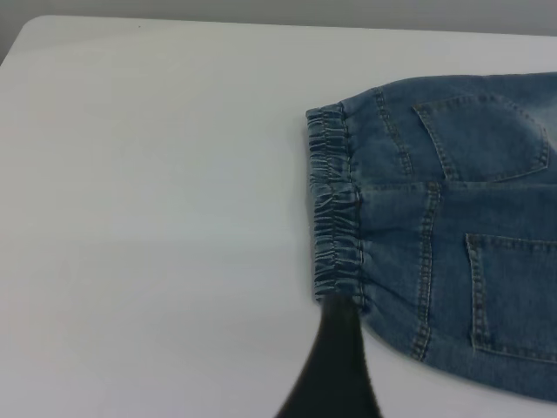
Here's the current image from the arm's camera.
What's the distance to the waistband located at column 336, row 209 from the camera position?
49.8 centimetres
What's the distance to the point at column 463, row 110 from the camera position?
61.4 centimetres
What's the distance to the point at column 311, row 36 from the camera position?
70.2 centimetres
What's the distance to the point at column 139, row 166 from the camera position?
55.8 centimetres
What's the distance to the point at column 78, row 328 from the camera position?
45.1 centimetres
